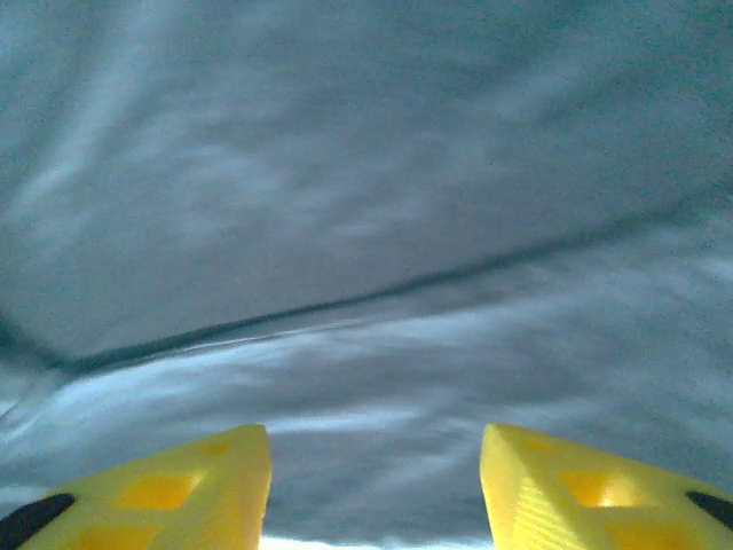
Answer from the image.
Prompt: Which lies at a shorter distance from the camera: the point at (63, 230) or the point at (370, 169)? Answer in JSON.
Response: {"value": "point at (370, 169)"}

Prompt: Tell me the distance from the camera to the point at (115, 76). Report lengths in inches. Answer in JSON.
Response: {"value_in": 8.8}

Prompt: What's the camera's distance to the point at (517, 362)? Report lengths in inches. Answer in JSON.
Response: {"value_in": 7.5}

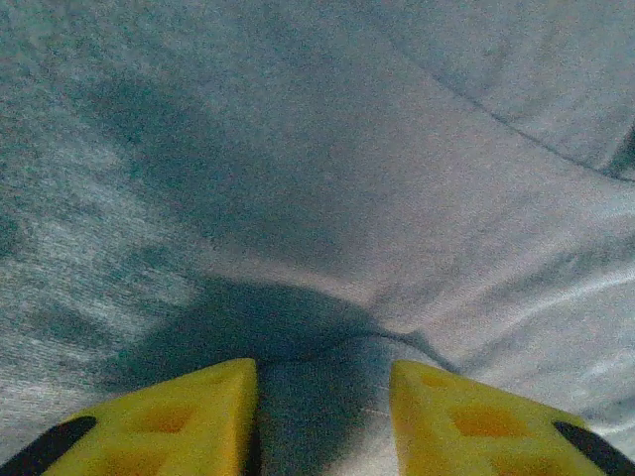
Prompt: Which lies at a shorter distance from the camera: the point at (573, 296) or the point at (280, 261)? Answer in JSON.
Response: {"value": "point at (280, 261)"}

Prompt: Tell me the distance from the camera to the point at (268, 284). Report lengths in inches. Answer in JSON.
Response: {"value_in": 4.1}

Prompt: What's the camera's distance to the point at (222, 152)? Report lengths in inches. Answer in JSON.
Response: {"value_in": 3.5}

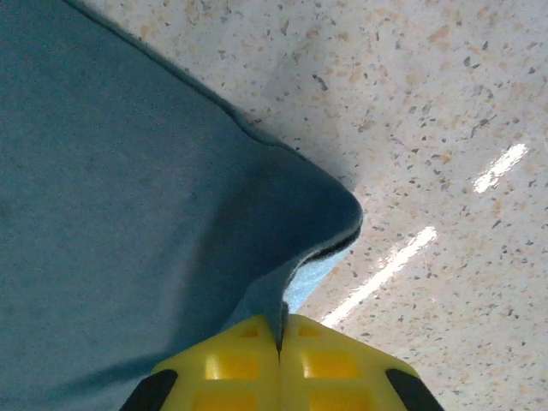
Prompt: Which lies at a shorter distance from the camera: the point at (395, 14) or the point at (407, 157)? Answer in JSON.
Response: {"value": "point at (395, 14)"}

Prompt: Tell me the distance from the camera to the point at (352, 209). Report lengths in inches. Answer in JSON.
Response: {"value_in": 5.8}

Prompt: What's the camera's distance to the point at (256, 72)? Report lengths in inches. Answer in JSON.
Response: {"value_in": 5.3}

